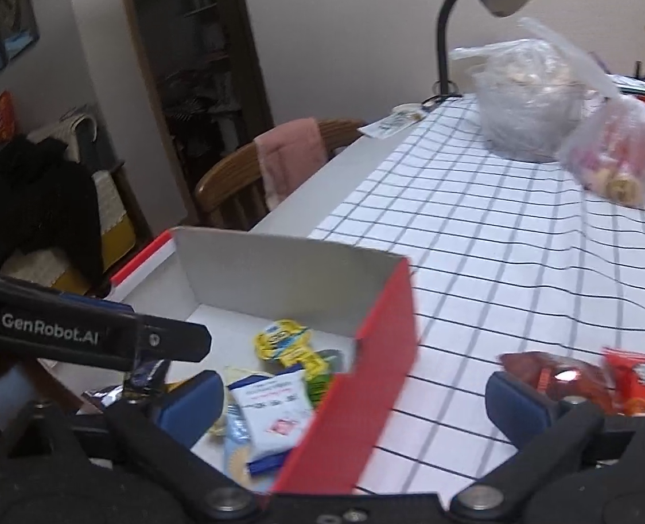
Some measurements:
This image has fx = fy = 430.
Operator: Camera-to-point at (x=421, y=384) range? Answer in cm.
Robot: about 35.3 cm
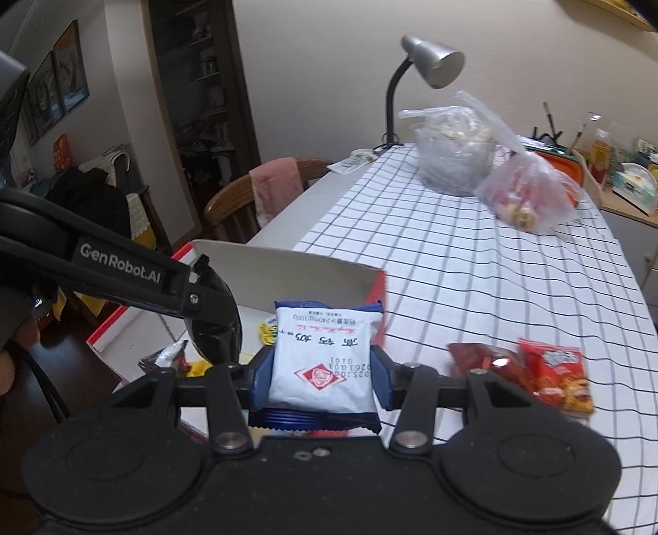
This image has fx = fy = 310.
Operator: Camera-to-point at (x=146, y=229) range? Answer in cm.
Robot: about 170.4 cm
